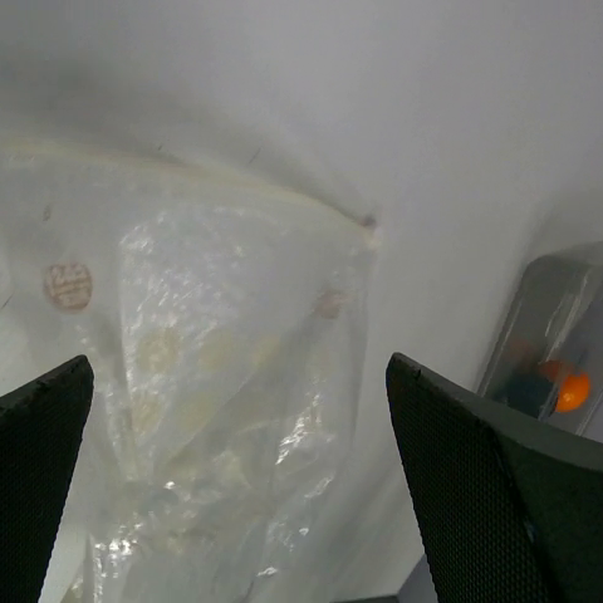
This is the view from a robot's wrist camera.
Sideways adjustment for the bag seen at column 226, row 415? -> Left: 0.009 metres
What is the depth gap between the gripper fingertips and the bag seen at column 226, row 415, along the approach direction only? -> 0.070 metres
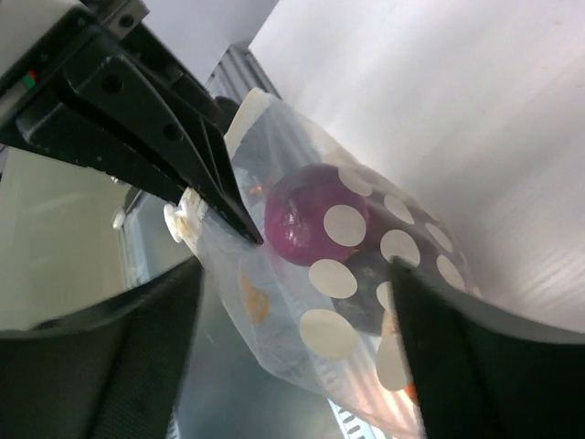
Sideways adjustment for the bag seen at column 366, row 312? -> Right: 0.046 metres
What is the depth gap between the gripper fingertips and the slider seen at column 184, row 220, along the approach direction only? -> 0.040 metres
